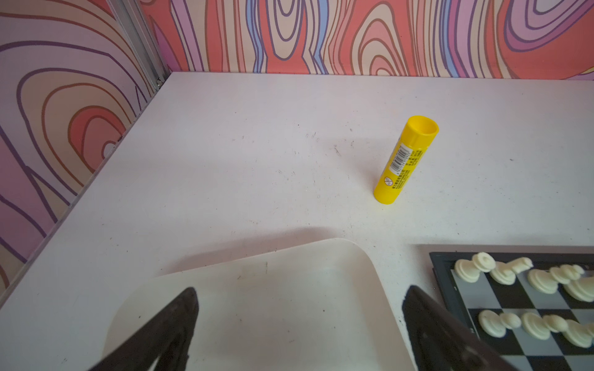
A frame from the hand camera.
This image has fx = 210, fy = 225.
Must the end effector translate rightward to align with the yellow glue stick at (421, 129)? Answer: yes
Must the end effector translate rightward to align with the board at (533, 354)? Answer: yes
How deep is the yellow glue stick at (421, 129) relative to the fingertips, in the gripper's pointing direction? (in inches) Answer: 4.6
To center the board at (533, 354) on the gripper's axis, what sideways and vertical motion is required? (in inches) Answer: 6.6 right and 3.1 down
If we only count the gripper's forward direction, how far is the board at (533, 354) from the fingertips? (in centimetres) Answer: 1.6
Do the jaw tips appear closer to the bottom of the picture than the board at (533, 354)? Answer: no
